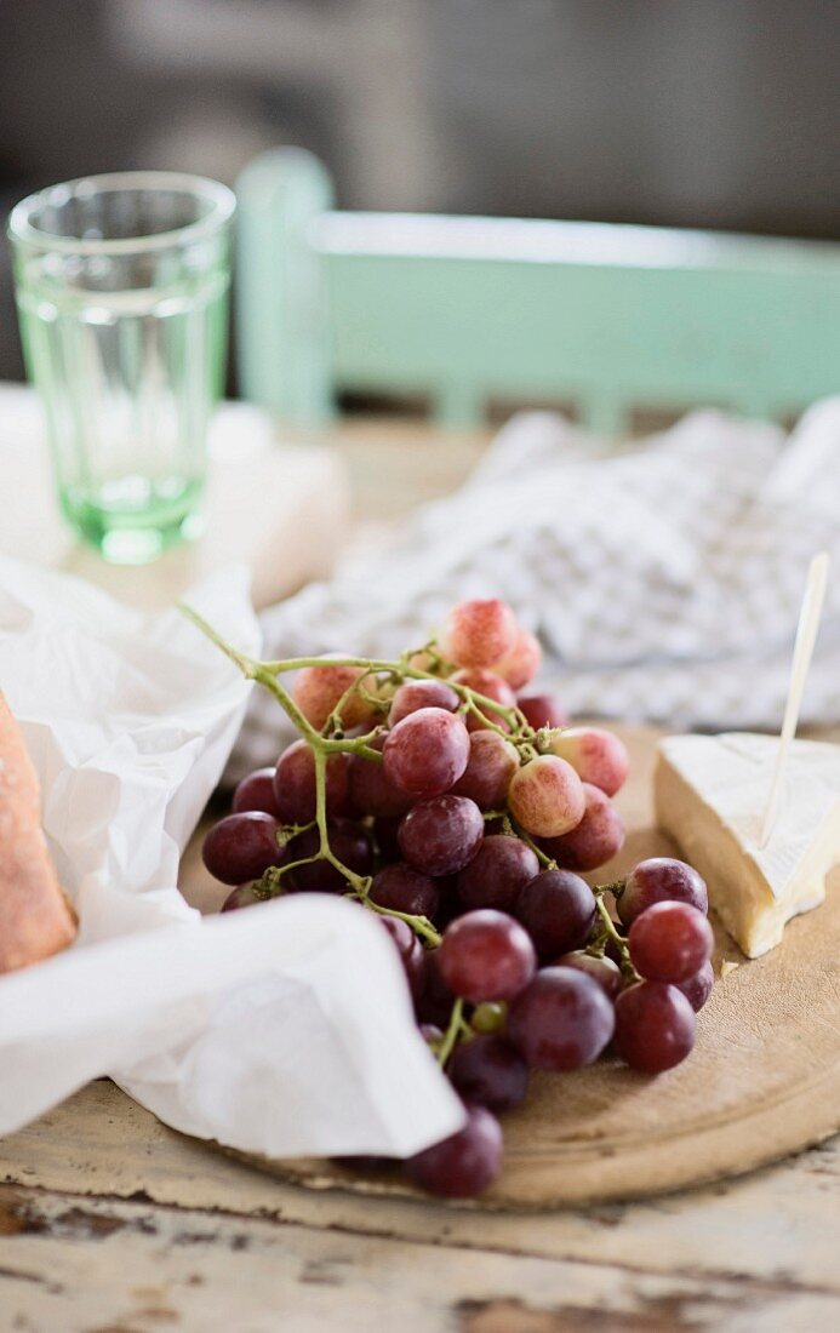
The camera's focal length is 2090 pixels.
Prompt: whether the green drinking glass is farther from the viewer than the single grape at x=560, y=1020
Response: yes

Prompt: Looking at this photo, what's the depth of the bunch of red grapes? Use mm. Answer in a sentence.
Response: The photo places the bunch of red grapes at a depth of 510 mm.

Prompt: Tell me how far into the scene the spot at x=276, y=255 sits, measured from the camera. Use mm. Answer in a sentence.
Response: The camera sees the spot at x=276, y=255 at a depth of 908 mm.

Prompt: I'd like the distance from the camera to the spot at x=159, y=645. Use mm. Answer in a sentence.
Response: The distance between the lens and the spot at x=159, y=645 is 593 mm.

Prompt: Identify the one closer to the camera: the spot at x=302, y=1058 or the spot at x=371, y=507. Answer in a sentence.
Response: Measured from the camera, the closer of the spot at x=302, y=1058 and the spot at x=371, y=507 is the spot at x=302, y=1058.

Prompt: I need the actual distance from the bunch of red grapes at x=476, y=867 to the spot at x=159, y=645, not the on-screen one. Use mm. Answer in a sentence.
Response: distance from the bunch of red grapes at x=476, y=867 to the spot at x=159, y=645 is roughly 132 mm

Prompt: What's the as-the-crow-flies distance from the green drinking glass at x=125, y=345 to the single grape at x=560, y=1020? Use mm. Answer in a sentence.
Response: A string stretched from the green drinking glass at x=125, y=345 to the single grape at x=560, y=1020 would measure 313 mm.

